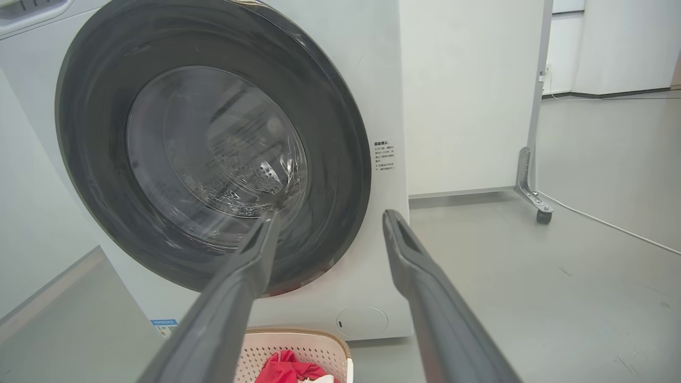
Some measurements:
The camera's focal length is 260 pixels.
Query: From the camera, how far is the basket located at (276, 342)? (Unit: mm) No need to be exact. Just the number.
Result: 541
Query: Tell me the distance between the camera and the spot at (461, 182). (Unit: mm) No need to be exact. Just the number.
Result: 1069
Query: Would the spot at (393, 46) be farther from the viewpoint than the spot at (609, 333)? Reply YES or NO.
Result: NO
Query: I need to know if the spot at (437, 155) is closer than 2000 millimeters to the camera. Reply YES or NO.
Result: YES
Query: Estimate the distance between the camera and the spot at (555, 268). (Unit: mm) No need to be exact. Just the number.
Result: 747
